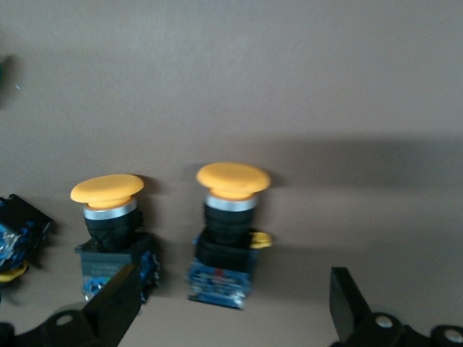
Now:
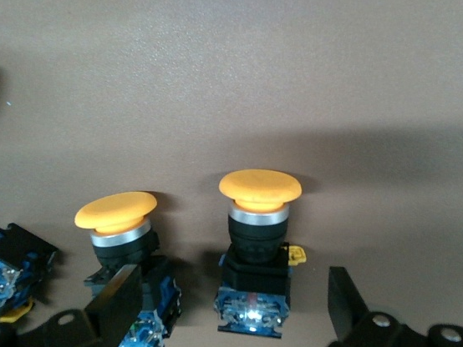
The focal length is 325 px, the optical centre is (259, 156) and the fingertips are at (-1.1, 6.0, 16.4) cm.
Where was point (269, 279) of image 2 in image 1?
[235, 258]
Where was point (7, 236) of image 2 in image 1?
[8, 205]
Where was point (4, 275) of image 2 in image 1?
[4, 239]
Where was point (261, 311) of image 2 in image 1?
[225, 285]
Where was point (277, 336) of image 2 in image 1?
[237, 307]
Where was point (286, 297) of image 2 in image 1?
[248, 275]
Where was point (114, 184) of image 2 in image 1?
[106, 166]
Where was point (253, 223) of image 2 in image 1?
[223, 208]
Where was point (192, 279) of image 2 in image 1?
[170, 254]
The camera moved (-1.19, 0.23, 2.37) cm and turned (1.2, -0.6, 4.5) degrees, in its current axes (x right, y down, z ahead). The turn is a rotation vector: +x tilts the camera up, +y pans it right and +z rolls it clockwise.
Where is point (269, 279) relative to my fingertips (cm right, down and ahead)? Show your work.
In image 1: (235, 258)
Lens distortion: small
Corrected for the turn = (235, 258) rotated by (-1.2, 0.6, -4.5) degrees = (247, 267)
Shift in x = 247 - 269 = -22 px
Pixels from centre = 247 - 259 = -12 px
Depth = (focal length · move right - pixels from centre · move ahead) / shift = (325 · (-1.19) - (-12) · 2.37) / (-22) = (-386.75 - (-28.44)) / (-22) = -358.31 / (-22) = 16.3 cm
Right of the camera = (x - centre x) · depth / focal length = (269 - 259) · 16.3 / 325 = 0.5 cm
Down from the camera = (y - centre y) · depth / focal length = (279 - 156) · 16.3 / 325 = 6.2 cm
From the fingertips = (right, down, depth) - fingertips = (0.5, 6.2, 16.3) - (-1.1, 6.0, 16.4) = (1.6, 0.2, -0.1) cm
If I closed now, would that point be between the fingertips? yes
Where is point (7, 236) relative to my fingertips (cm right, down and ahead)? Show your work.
In image 1: (8, 205)
Lens distortion: small, but the parallax is too slight for a reliable depth
Estimated depth ≈ 18.3 cm
Right of the camera ≈ -14.4 cm
Down from the camera ≈ 4.6 cm
From the fingertips = (right, down, depth) - fingertips = (-14.4, 4.6, 18.3) - (-1.1, 6.0, 16.4) = (-13.3, -1.4, 1.9) cm
If I closed now, would that point be between the fingertips? no
